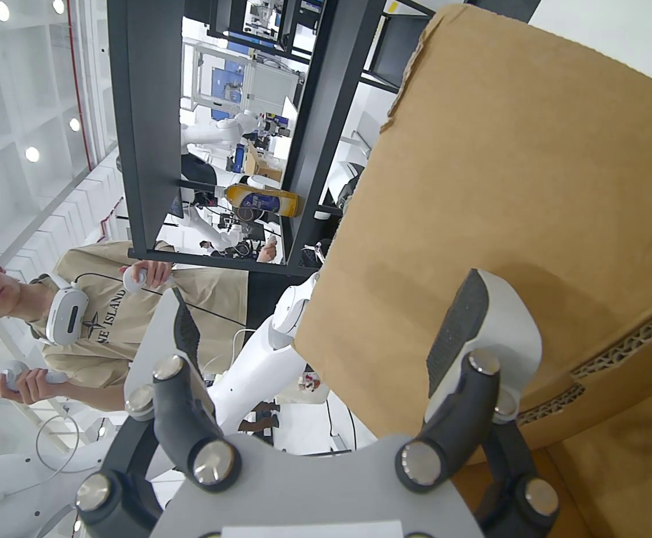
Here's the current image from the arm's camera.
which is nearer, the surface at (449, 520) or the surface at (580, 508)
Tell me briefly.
Looks like the surface at (449, 520).
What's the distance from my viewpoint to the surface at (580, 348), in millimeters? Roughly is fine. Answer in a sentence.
It's about 97 mm away.
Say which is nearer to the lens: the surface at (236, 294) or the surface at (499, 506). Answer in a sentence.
The closer one is the surface at (499, 506).
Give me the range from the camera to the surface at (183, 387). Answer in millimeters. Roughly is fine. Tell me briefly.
About 72 mm.
